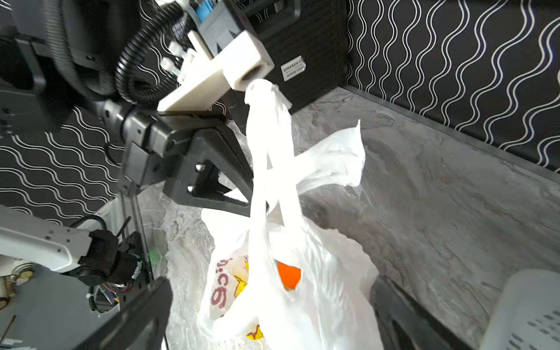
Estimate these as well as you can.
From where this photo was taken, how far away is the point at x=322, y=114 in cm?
60.9
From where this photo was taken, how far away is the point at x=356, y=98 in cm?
60.3
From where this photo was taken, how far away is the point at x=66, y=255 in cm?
36.0
